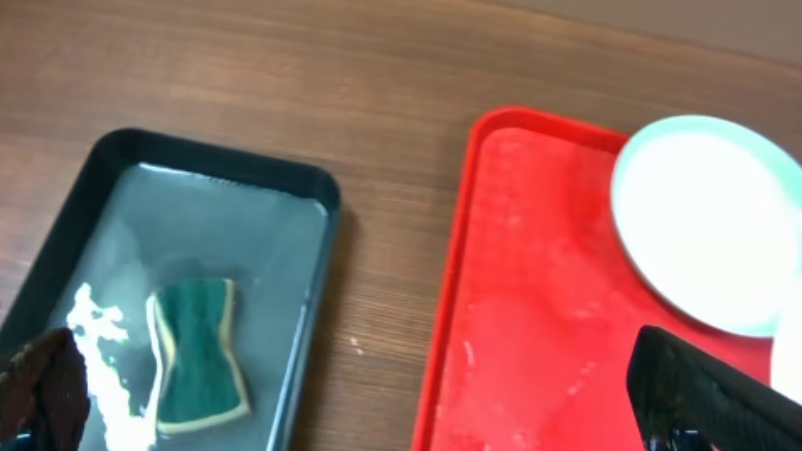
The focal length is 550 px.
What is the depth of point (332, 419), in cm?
35.6
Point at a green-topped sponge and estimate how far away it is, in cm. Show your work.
Location: (201, 391)
Endpoints: (187, 282), (204, 425)
Size in the image = sqrt((204 - 187)^2 + (425 - 282)^2) = 144 px
Actual size: about 8.8 cm
Distance = focal length * actual size / size in the image = 550 * 8.8 / 144 = 33.6 cm
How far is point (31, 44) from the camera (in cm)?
48.8
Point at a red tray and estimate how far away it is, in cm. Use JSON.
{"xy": [546, 300], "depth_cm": 40.9}
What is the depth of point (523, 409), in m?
0.37
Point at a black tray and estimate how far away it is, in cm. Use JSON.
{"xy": [182, 207], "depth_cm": 41.7}
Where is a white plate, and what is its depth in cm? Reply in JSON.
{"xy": [725, 221], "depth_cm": 45.7}
